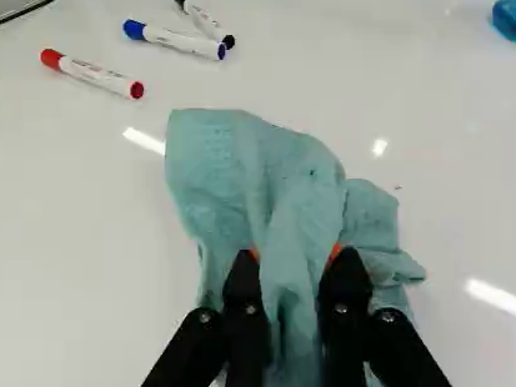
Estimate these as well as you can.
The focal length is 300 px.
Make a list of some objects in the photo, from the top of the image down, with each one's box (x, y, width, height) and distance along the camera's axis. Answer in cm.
- blue marker: [124, 20, 102, 40]; 32.5 cm
- red marker: [40, 49, 105, 51]; 27.7 cm

